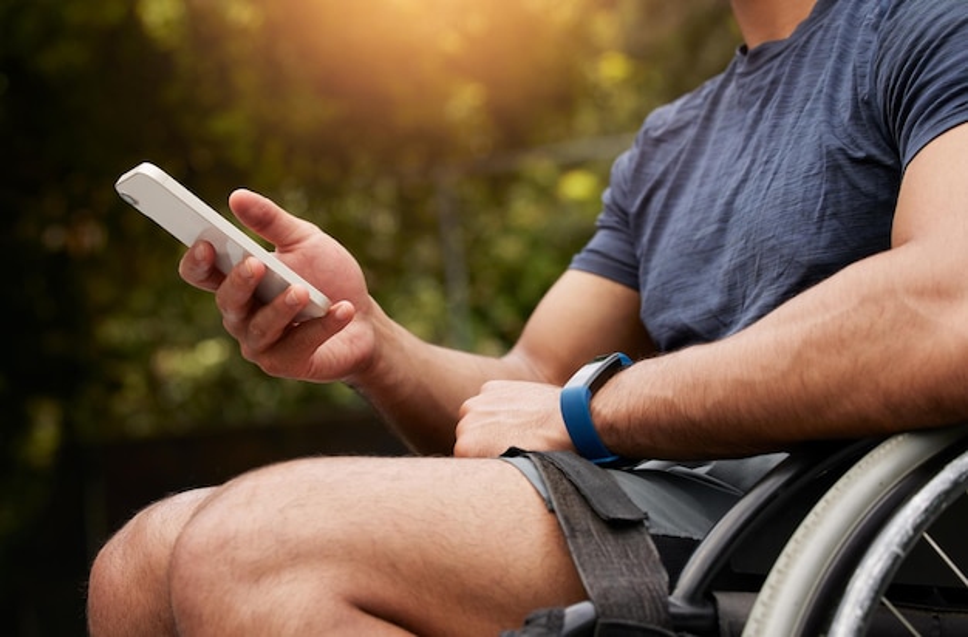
<question>What's your best estimate of how long the white smartphone at <212, 231> is, in cm?</question>
<answer>14.0 centimeters</answer>
<question>the depth at the white smartphone at <212, 231>, in cm?</question>
<answer>106.2 centimeters</answer>
